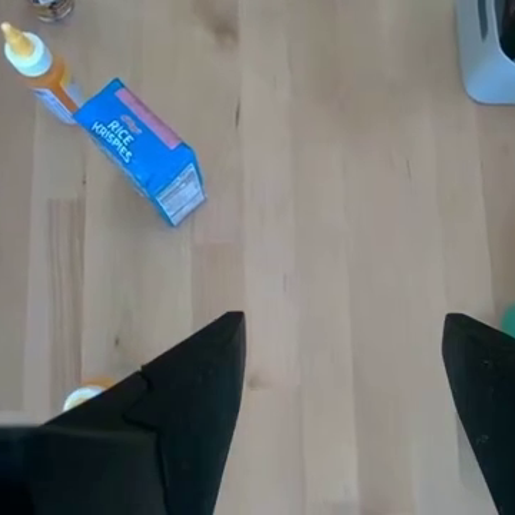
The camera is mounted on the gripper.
How far is the bottle located at (x=39, y=65) from where the fingertips are, in inches? Digits only.
14

What planar move lines the claw up with the box located at (x=153, y=156), no forward motion, in inches? Digits only. Use signs: + is right and up.
(-4, +0)

What's the approach distance from the fingertips to the box located at (x=153, y=156), in inches? Digits only.
8

